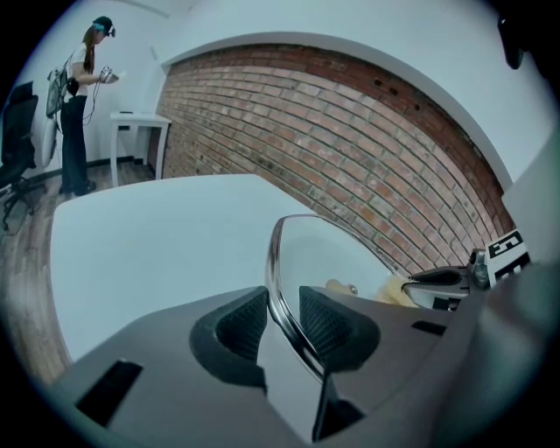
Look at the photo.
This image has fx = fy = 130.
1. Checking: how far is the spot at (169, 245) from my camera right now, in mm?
137 mm
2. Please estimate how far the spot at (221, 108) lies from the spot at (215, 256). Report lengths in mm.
934 mm
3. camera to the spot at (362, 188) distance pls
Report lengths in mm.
489 mm
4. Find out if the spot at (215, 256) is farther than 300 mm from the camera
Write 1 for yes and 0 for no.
0
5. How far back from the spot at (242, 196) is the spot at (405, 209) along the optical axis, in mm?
106 mm
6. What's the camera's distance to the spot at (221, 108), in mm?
624 mm
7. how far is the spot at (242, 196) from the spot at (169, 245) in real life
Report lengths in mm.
219 mm
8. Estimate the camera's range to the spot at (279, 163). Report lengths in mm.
600 mm
